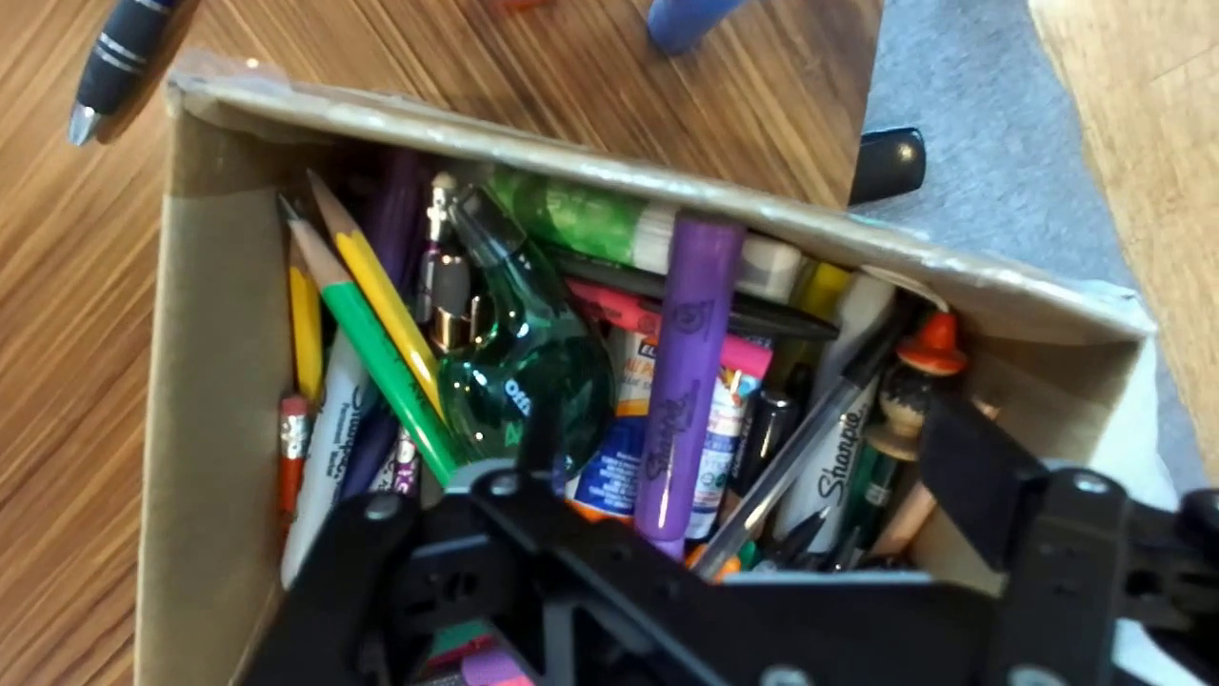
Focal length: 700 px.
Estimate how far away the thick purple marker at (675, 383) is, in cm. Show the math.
Actual size ≈ 1.6 cm
Opposite edges: (653, 379), (713, 390)
Size in the image = √((713 − 653)² + (390 − 379)²) = 61 px
Depth = focal length × actual size ÷ size in the image = 700 × 1.6 ÷ 61 = 18.4 cm
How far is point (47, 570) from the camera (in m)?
0.278
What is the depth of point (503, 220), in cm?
17.8
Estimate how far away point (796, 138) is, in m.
0.233
